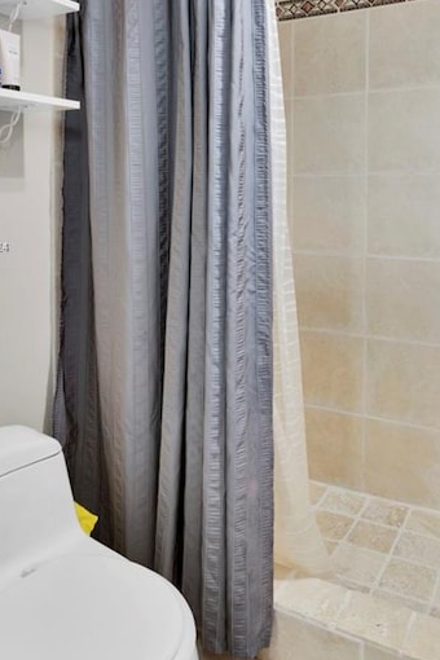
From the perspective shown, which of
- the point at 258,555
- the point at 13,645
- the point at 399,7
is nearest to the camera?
the point at 13,645

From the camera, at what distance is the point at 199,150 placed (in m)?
1.46

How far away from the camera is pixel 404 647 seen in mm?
1550

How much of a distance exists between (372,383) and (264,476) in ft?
2.68

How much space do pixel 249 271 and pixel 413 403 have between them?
1043mm

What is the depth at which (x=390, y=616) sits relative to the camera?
1.66m

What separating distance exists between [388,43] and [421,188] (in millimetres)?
532

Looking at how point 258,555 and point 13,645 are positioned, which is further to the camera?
point 258,555

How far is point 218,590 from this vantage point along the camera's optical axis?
64.3 inches

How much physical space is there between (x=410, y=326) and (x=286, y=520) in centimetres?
84

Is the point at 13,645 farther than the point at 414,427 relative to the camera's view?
No

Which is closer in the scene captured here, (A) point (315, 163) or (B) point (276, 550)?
(B) point (276, 550)

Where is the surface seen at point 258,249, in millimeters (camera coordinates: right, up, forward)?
(97, 207, 1472)

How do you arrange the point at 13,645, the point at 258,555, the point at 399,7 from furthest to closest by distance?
the point at 399,7, the point at 258,555, the point at 13,645

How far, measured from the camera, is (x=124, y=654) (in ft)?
3.81

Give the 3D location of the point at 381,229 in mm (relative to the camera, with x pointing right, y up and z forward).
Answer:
(592, 371, 2121)

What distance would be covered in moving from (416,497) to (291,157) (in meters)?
1.35

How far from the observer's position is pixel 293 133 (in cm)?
222

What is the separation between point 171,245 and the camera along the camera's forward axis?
5.11 ft

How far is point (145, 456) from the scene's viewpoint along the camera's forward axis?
1.72 metres

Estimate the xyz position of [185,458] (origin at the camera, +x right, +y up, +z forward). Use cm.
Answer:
(-9, -33, 164)

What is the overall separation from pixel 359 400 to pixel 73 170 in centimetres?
134

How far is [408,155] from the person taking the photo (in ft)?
6.62
